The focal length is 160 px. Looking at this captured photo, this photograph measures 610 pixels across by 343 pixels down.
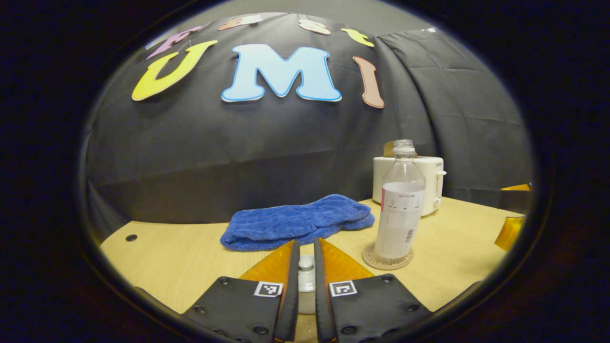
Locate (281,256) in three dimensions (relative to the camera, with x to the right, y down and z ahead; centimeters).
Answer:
(-1.9, 7.4, 10.6)

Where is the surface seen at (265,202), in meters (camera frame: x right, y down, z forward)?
(-0.114, 0.091, 0.426)

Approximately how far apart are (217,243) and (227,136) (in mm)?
310

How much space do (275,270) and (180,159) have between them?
0.431m

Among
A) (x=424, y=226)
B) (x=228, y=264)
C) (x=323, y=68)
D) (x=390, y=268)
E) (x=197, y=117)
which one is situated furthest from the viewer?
(x=323, y=68)

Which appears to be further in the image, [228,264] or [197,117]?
[197,117]

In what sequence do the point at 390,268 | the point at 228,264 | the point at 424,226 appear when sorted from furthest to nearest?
the point at 424,226, the point at 228,264, the point at 390,268

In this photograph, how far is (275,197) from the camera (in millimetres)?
432

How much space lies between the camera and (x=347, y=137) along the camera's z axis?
47.9 cm

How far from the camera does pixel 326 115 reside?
445 millimetres

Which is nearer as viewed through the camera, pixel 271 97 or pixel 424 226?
pixel 424 226

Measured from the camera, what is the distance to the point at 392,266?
163mm

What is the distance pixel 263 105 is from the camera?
1.253 feet

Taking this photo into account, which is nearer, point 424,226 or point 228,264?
point 228,264

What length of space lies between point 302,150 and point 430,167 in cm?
35.3

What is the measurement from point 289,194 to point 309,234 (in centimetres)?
17.4

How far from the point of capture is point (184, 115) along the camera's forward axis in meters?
0.309

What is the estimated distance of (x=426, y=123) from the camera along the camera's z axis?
53.9cm

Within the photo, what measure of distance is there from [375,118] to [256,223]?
22.77 inches

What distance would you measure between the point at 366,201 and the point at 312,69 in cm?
57.1

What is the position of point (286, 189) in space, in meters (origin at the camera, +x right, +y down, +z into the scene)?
(-0.054, 0.048, 0.438)

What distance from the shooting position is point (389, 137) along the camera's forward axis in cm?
54.8

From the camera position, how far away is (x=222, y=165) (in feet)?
1.219
